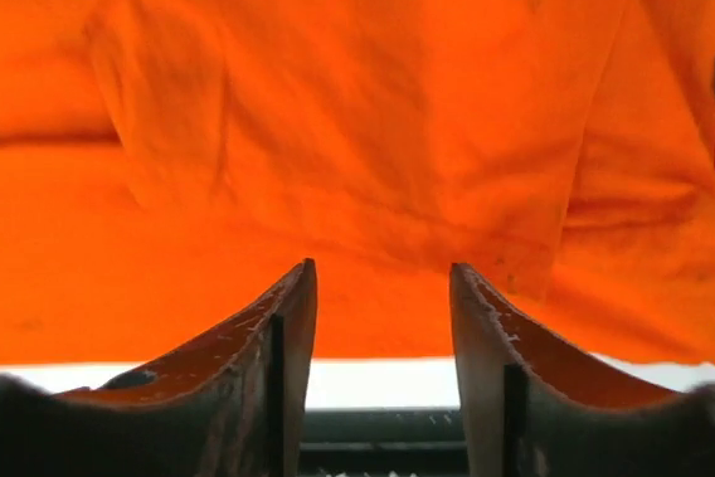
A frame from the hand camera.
the orange cloth at pixel (205, 86) side-to-side offset from the fingertips (centimeters; use signs: + is right):
-6.7
end effector approach offset of the orange cloth at pixel (205, 86) (centimeters):
8.2
